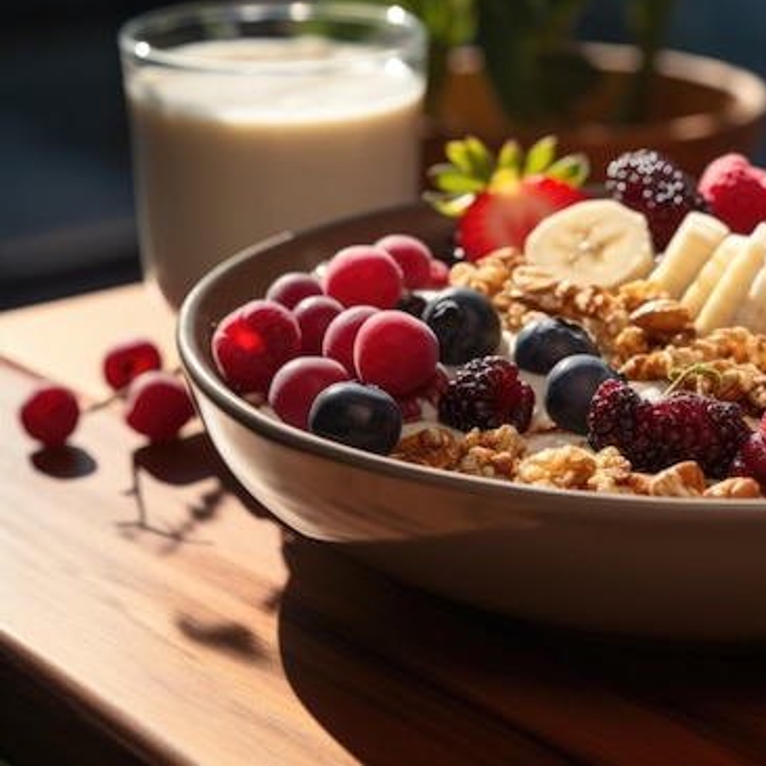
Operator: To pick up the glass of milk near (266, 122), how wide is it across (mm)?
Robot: Roughly 86 mm.
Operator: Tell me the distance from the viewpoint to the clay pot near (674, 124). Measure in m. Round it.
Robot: It's roughly 1.03 m from the lens.
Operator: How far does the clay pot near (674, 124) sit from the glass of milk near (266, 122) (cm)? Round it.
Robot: I'd say 25 cm.
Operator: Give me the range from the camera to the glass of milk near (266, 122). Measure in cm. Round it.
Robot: It's about 80 cm away.
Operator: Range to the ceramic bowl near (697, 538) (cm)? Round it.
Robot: About 54 cm from the camera.
